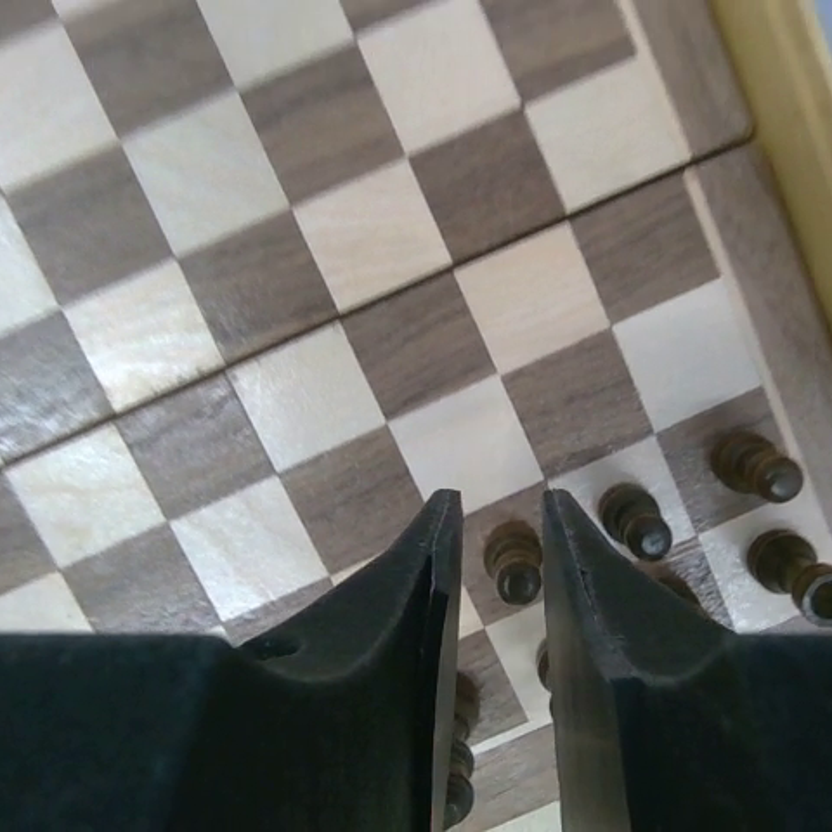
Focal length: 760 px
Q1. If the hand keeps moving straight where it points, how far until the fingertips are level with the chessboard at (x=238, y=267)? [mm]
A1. approximately 63 mm

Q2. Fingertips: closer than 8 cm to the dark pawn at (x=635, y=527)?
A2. yes

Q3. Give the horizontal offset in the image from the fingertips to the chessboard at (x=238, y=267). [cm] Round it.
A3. left 6 cm

